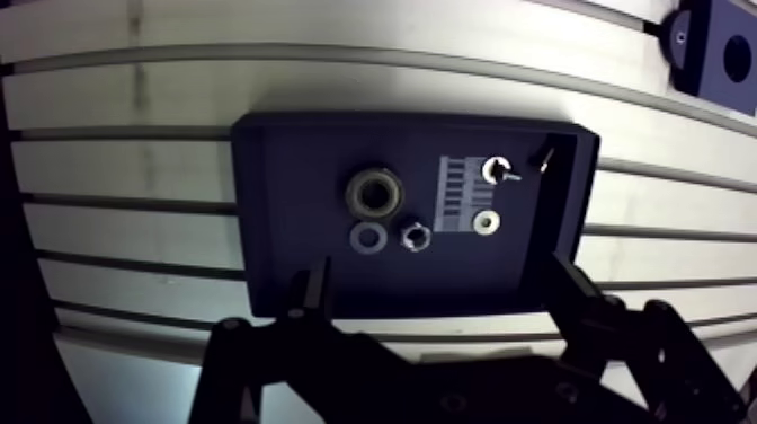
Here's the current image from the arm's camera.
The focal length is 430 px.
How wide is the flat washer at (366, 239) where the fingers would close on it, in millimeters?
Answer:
Somewhere near 23 mm.
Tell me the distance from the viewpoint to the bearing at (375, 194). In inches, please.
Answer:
Its depth is about 10 in.
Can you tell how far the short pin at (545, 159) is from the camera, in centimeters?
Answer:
I'd say 25 cm.
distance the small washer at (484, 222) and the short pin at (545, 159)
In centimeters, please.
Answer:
The distance is about 6 cm.
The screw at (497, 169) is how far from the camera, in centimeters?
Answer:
Approximately 25 cm.
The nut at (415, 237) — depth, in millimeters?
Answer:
Depth: 267 mm.
